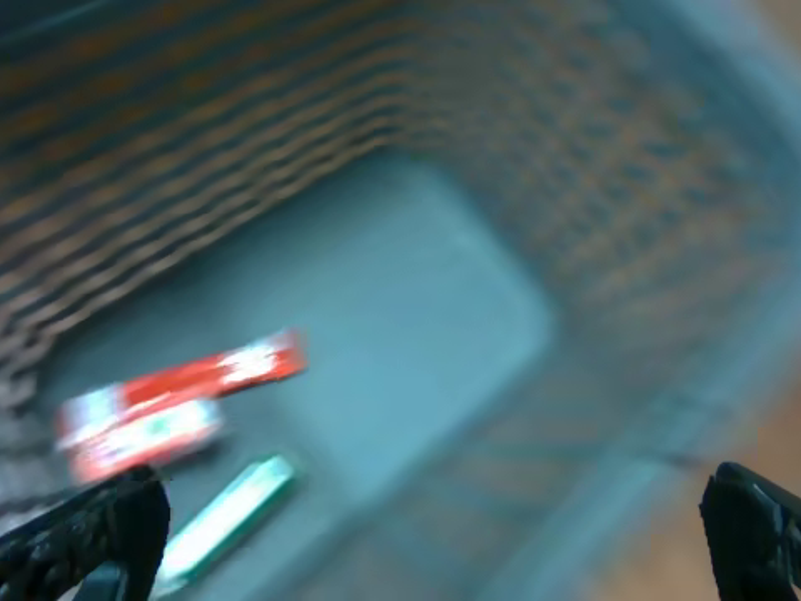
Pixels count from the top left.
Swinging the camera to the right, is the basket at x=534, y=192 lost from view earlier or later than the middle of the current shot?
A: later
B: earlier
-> A
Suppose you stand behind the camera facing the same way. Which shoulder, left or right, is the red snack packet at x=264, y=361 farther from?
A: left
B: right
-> B
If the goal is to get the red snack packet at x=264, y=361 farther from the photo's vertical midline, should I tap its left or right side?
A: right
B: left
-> A
